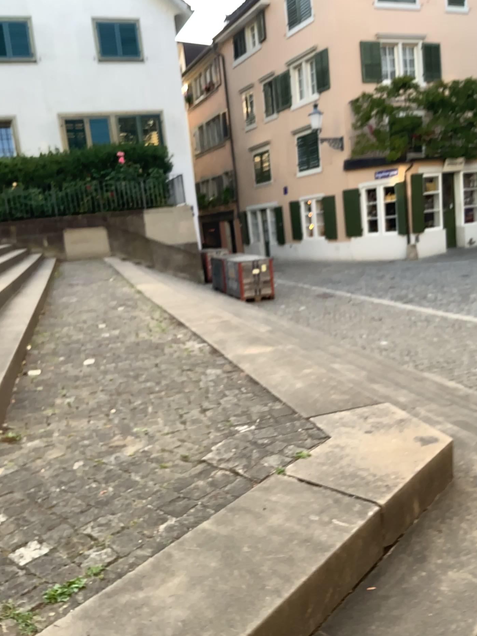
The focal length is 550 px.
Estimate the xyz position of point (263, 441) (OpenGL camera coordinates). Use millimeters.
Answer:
(85, -417, -1857)

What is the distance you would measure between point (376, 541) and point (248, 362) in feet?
4.75

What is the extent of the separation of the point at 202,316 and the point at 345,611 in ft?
9.48

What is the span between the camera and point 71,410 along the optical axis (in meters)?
2.35

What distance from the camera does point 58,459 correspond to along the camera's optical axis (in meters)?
1.89

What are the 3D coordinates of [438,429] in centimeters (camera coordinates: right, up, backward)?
(67, -38, -186)

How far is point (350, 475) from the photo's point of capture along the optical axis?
1.57 metres

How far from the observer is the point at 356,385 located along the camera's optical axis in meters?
2.31

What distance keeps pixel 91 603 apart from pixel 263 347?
1976 mm

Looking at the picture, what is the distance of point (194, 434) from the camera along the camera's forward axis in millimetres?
1991

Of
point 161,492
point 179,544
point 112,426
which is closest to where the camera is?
point 179,544

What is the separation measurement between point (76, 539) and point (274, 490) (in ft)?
1.75

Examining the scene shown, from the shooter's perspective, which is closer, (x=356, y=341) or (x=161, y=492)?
(x=161, y=492)

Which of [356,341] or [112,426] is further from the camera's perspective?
[356,341]

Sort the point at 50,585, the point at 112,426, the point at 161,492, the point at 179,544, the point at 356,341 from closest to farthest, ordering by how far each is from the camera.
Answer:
the point at 50,585
the point at 179,544
the point at 161,492
the point at 112,426
the point at 356,341

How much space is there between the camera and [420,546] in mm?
1471

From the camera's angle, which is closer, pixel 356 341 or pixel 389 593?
pixel 389 593

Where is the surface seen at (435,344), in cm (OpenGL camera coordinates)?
(169, -23, -473)

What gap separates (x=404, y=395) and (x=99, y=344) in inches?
75.9

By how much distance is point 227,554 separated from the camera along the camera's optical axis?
1.28 meters

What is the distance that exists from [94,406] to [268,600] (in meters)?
1.45

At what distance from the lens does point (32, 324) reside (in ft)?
12.9

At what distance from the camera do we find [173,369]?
283cm
